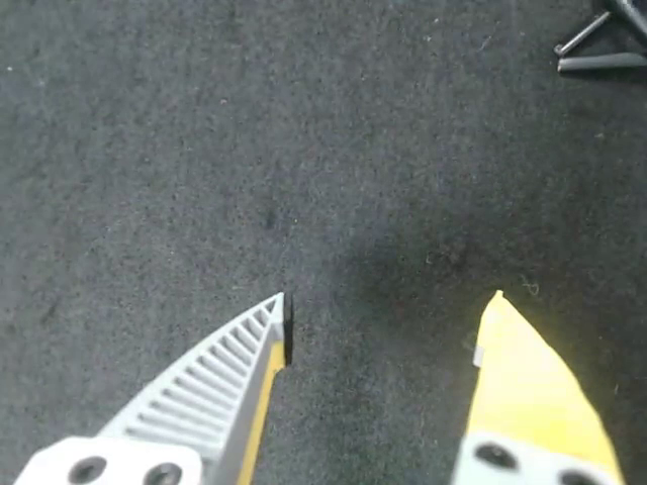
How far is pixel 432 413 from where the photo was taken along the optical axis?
0.158 metres

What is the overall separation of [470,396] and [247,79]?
13.2cm

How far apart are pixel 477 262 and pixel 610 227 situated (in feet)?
0.148

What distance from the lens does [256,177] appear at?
0.157 meters

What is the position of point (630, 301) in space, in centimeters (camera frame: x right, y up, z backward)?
(10.7, -2.2, -15.5)

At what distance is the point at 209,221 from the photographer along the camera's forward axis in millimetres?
158

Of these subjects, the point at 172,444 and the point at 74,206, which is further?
the point at 74,206

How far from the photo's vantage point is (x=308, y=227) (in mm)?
157

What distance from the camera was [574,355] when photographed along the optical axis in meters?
0.156

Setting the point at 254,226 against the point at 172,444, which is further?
the point at 254,226

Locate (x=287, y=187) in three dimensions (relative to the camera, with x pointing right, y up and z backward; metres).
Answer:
(-0.009, 0.017, -0.157)

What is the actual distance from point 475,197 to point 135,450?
12.6 centimetres

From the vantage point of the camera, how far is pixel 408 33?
0.503ft

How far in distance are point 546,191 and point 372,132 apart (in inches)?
2.41

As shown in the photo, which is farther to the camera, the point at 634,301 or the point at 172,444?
the point at 634,301

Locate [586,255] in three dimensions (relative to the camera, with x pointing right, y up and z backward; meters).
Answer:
(0.092, -0.006, -0.155)

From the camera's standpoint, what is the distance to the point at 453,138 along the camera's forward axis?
0.154 m

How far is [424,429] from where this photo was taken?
159 millimetres

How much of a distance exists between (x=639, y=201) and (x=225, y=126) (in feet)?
0.462

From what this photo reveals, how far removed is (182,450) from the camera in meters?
0.073
